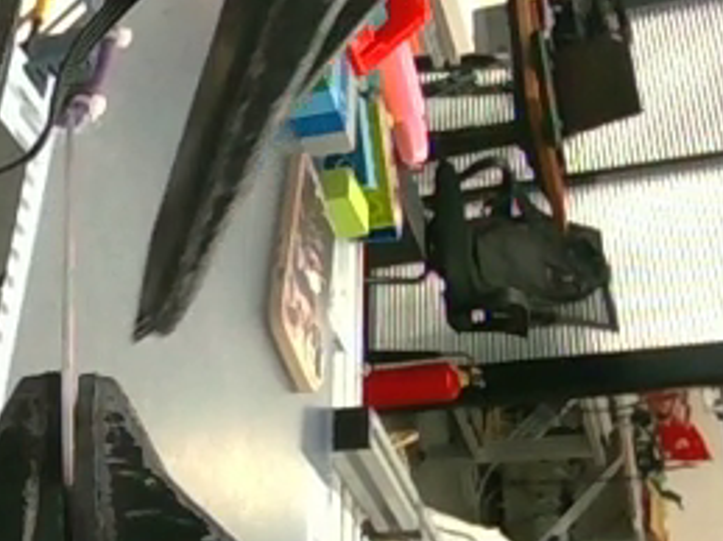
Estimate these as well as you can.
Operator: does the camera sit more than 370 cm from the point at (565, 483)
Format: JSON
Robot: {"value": true}
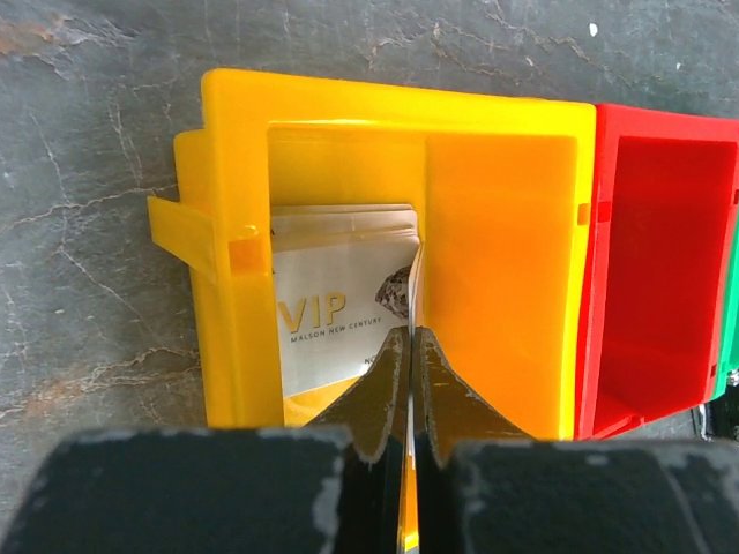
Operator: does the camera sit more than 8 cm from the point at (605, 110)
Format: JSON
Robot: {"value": true}
